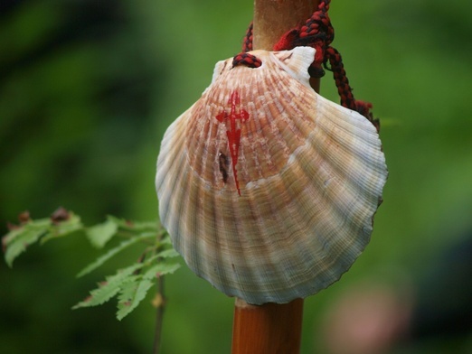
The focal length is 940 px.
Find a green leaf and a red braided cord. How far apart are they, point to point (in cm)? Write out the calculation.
Green leaf: pixel (114, 252), depth: about 51.1 cm
Red braided cord: pixel (247, 60), depth: about 38.6 cm
Offset across the image: about 11.3 cm
Depth offset = 51.1 - 38.6 = 12.5 cm
Total distance = sqrt(offset across the image^2 + depth offset^2) = sqrt(11.3^2 + 12.5^2) = 16.9 cm
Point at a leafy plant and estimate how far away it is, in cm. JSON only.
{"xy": [99, 238], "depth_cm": 54.4}
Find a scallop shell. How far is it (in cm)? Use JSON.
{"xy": [269, 181], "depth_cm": 37.9}
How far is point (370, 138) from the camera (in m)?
0.386
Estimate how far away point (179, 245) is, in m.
0.412
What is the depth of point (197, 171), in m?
0.390
